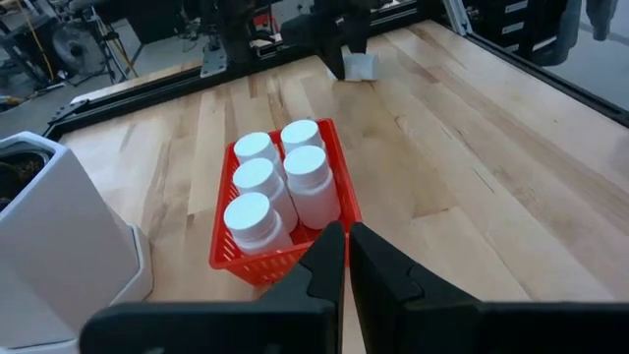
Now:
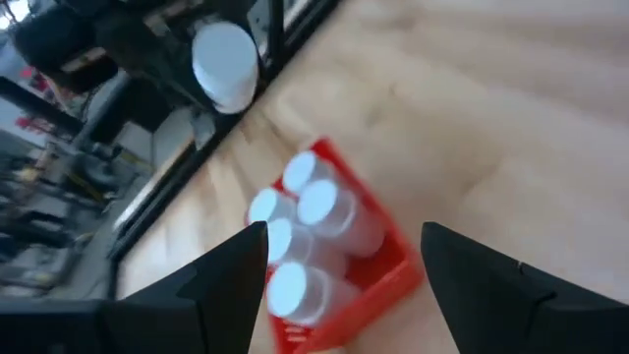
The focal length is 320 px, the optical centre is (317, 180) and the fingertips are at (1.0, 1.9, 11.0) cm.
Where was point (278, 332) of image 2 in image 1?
[219, 238]
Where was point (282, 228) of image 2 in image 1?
[264, 166]
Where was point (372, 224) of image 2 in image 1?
[333, 203]
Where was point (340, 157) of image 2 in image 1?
[337, 141]
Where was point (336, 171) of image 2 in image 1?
[326, 150]
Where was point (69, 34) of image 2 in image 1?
out of view
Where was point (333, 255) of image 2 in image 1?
[289, 210]
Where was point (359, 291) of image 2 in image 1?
[291, 245]
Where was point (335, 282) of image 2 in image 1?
[282, 230]
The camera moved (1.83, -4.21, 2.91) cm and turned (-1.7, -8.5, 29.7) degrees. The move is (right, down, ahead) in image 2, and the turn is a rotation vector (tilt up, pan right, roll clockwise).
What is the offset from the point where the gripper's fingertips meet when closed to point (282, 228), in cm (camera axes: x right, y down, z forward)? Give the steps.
In image 1: (264, 166)
Lens distortion: small
Without the rotation = (264, 166) rotated by (1.7, 8.5, -29.7) degrees = (308, 173)
Parallax in y = 173 - 228 = -55 px
Pixels from centre = 173 - 180 = -7 px
Depth = (focal length * move down - pixels from centre * move ahead) / parallax = (320 * (-4.21) - (-7) * 2.91) / (-55) = (-1347.2 - (-20.37)) / (-55) = -1326.83 / (-55) = 24.1 cm
Right of the camera = (x - centre x) * depth / focal length = (282 - 317) * 24.1 / 320 = -2.6 cm
Down from the camera = (y - centre y) * depth / focal length = (228 - 180) * 24.1 / 320 = 3.6 cm
From the fingertips = (right, down, depth) - fingertips = (-2.6, 3.6, 24.1) - (1.0, 1.9, 11.0) = (-3.6, 1.7, 13.1) cm
Between the fingers? no
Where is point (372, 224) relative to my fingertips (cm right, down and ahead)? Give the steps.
In image 1: (333, 203)
Lens distortion: small
Without the rotation = (333, 203) rotated by (1.7, 8.5, -29.7) degrees = (386, 171)
Parallax in y = 171 - 224 = -53 px
Pixels from centre = 171 - 180 = -9 px
Depth = (focal length * move down - pixels from centre * move ahead) / parallax = (320 * (-4.21) - (-9) * 2.91) / (-53) = (-1347.2 - (-26.19)) / (-53) = -1321.01 / (-53) = 24.9 cm
Right of the camera = (x - centre x) * depth / focal length = (372 - 317) * 24.9 / 320 = 4.3 cm
Down from the camera = (y - centre y) * depth / focal length = (224 - 180) * 24.9 / 320 = 3.4 cm
From the fingertips = (right, down, depth) - fingertips = (4.3, 3.4, 24.9) - (1.0, 1.9, 11.0) = (3.3, 1.5, 13.9) cm
Between the fingers? no
